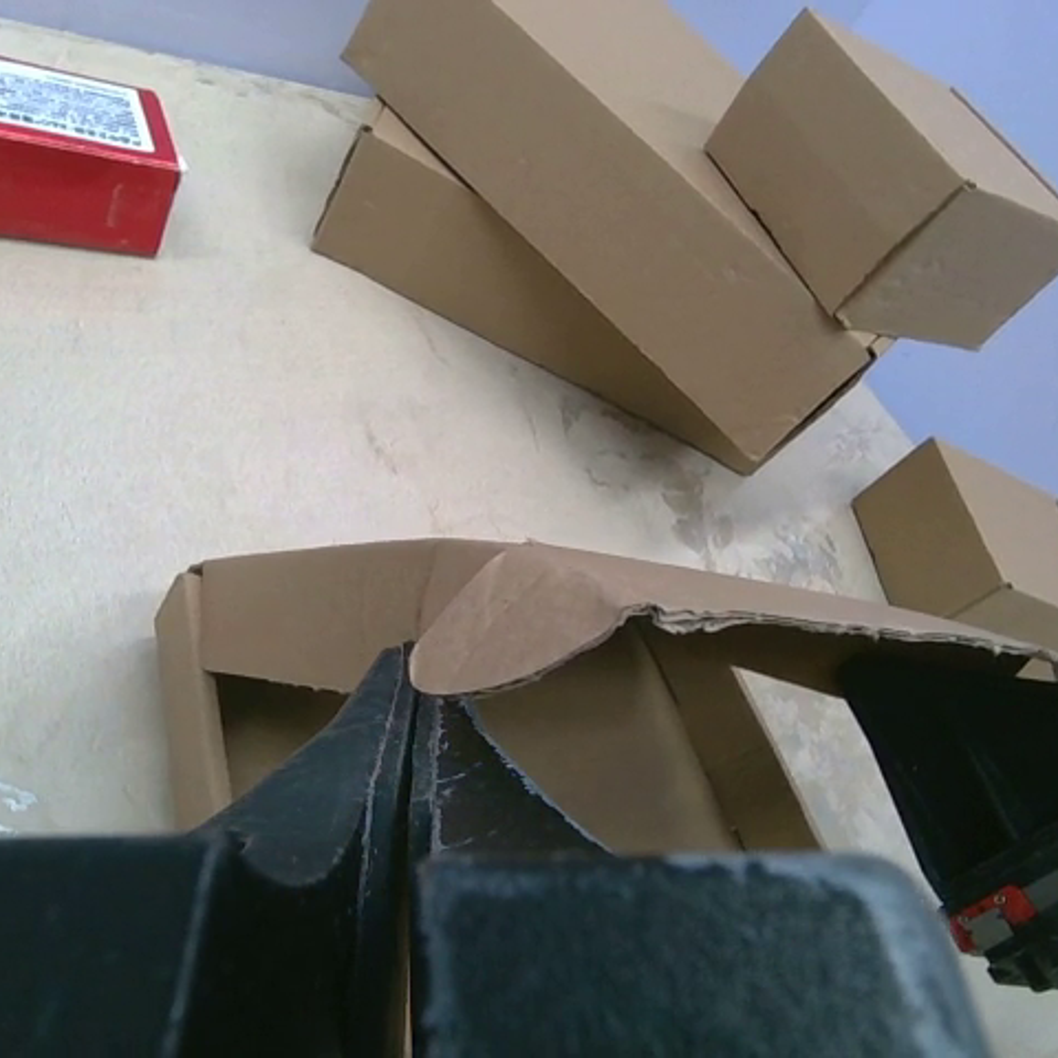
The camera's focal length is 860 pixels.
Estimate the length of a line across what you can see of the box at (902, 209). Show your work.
Actual size: about 14.7 cm
Edges: (761, 64), (1008, 319)
Size in the image = sqrt((1008 - 761)^2 + (319 - 64)^2) = 355 px
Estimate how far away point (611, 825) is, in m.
0.27
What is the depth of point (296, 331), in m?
0.36
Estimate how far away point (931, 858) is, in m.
0.22
